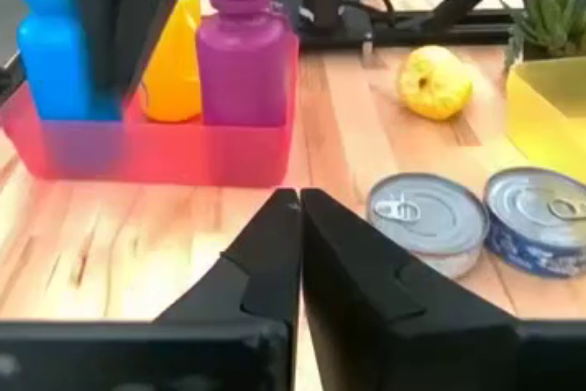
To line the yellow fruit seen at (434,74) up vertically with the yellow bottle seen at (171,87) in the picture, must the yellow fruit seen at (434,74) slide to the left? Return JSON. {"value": "yes"}
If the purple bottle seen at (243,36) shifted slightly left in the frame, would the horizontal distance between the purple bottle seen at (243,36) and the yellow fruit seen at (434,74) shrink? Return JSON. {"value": "no"}
